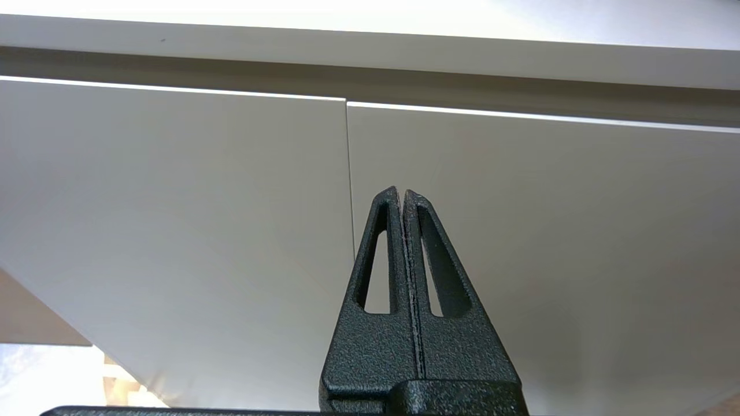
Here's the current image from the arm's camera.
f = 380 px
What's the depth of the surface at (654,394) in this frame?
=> 19.3 in
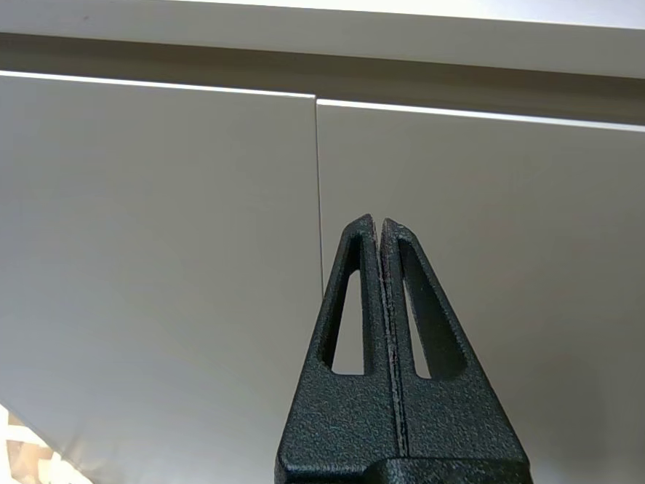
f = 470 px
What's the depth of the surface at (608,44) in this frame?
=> 8.2 in
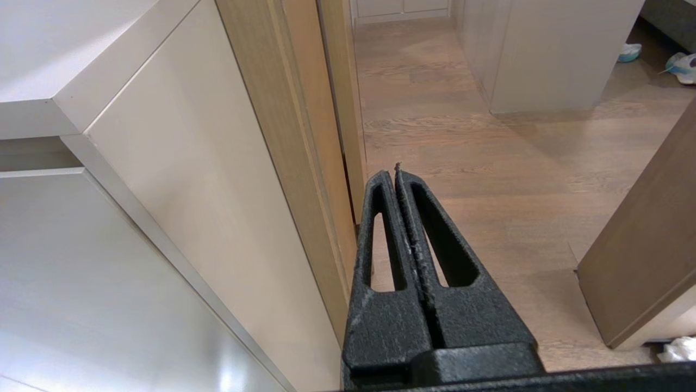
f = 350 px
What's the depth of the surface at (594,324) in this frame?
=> 33.6 in
